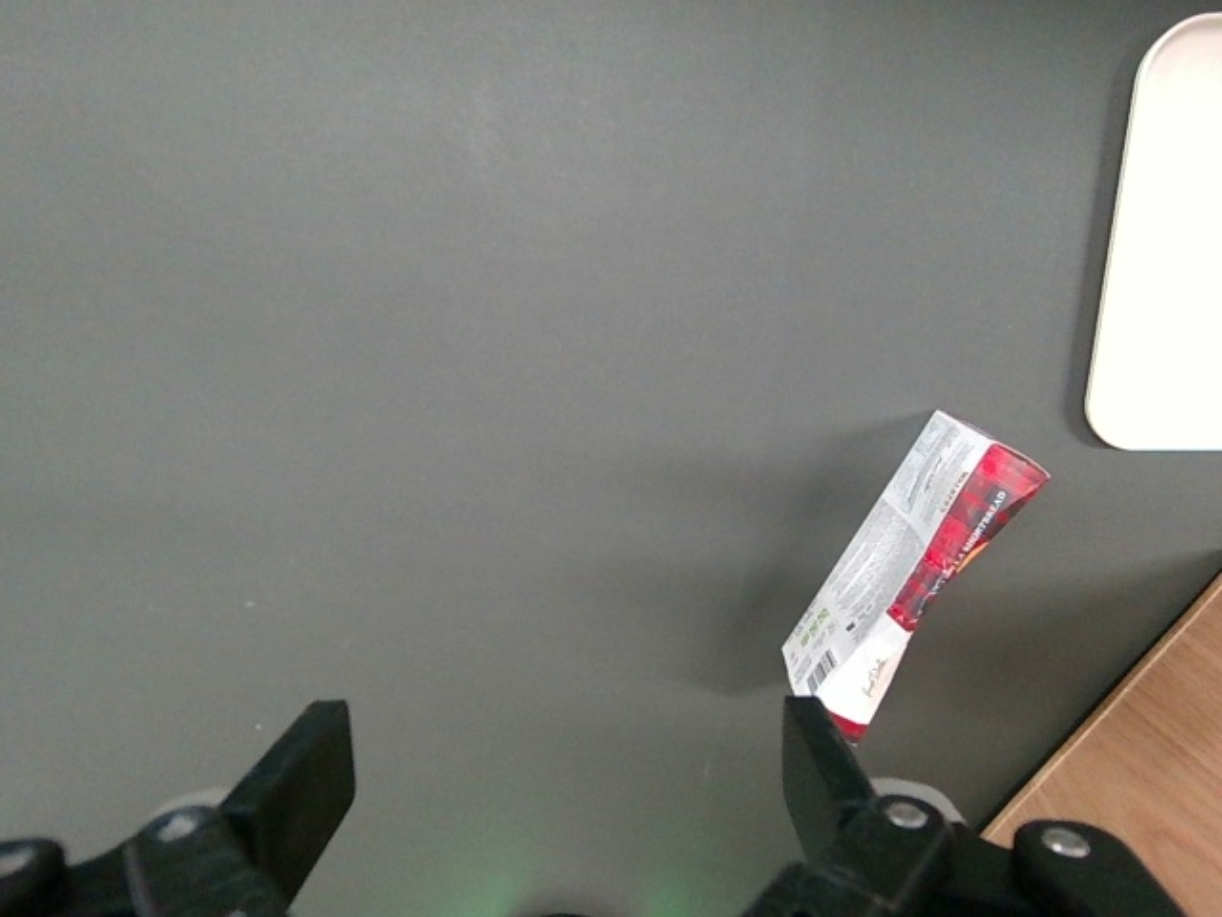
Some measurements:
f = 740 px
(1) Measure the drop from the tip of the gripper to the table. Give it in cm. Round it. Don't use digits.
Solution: Thirty-eight centimetres.
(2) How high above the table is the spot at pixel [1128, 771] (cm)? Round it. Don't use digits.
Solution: Six centimetres.
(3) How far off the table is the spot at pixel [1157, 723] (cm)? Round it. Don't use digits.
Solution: Five centimetres.
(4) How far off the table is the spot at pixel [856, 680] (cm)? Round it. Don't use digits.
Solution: Ten centimetres.
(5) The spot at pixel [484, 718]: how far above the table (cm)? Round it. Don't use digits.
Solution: Zero centimetres.
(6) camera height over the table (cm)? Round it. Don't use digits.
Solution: Fifty-two centimetres.
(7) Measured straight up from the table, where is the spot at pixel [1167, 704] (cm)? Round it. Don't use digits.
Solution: Five centimetres.
